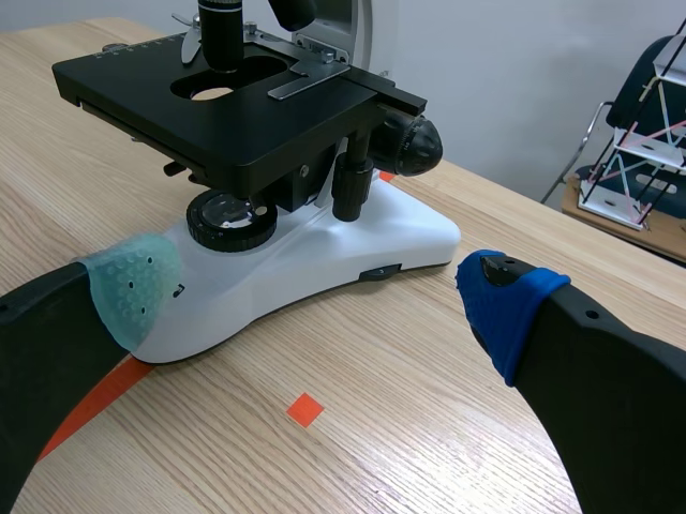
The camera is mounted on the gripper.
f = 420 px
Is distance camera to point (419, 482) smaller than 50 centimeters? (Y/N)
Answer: Y
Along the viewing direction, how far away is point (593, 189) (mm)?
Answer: 1057
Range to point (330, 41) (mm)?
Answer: 278
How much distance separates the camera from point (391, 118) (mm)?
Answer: 323
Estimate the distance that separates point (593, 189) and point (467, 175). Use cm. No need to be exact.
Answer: 68
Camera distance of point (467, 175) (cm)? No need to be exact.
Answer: 56
